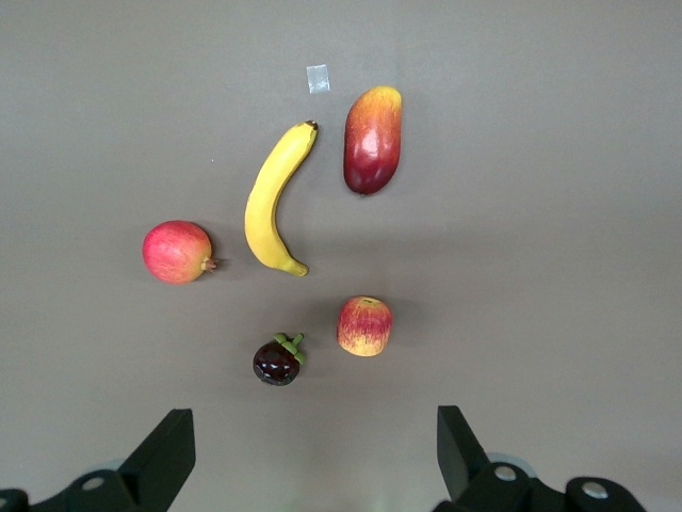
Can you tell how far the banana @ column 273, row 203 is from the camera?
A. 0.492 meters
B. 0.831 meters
A
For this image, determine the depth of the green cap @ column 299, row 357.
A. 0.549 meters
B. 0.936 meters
A
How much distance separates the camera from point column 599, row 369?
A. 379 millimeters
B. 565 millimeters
B
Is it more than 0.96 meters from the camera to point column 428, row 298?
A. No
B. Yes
A
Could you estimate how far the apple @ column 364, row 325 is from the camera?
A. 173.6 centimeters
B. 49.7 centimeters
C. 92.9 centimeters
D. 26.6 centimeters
B
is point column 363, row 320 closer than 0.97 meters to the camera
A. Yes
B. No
A
